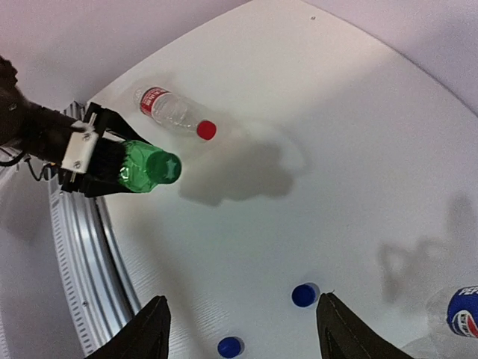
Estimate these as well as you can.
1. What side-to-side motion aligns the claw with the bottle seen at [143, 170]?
3.9 inches to the left, approximately.
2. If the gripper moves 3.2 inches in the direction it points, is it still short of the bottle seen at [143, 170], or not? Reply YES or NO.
YES
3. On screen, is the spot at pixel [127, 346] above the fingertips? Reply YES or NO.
NO.
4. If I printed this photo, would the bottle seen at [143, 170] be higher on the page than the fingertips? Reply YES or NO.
YES.
